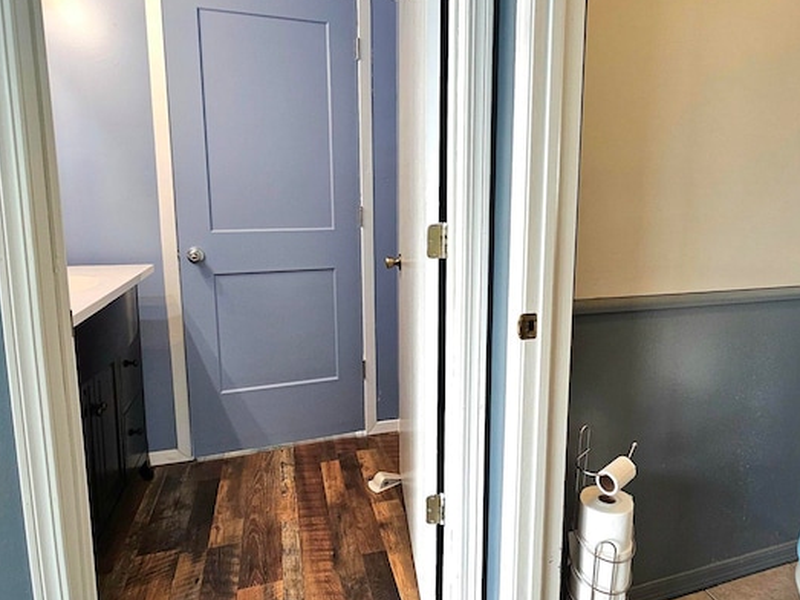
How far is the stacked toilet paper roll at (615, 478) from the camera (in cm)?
126.1
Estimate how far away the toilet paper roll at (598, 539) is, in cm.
126.8
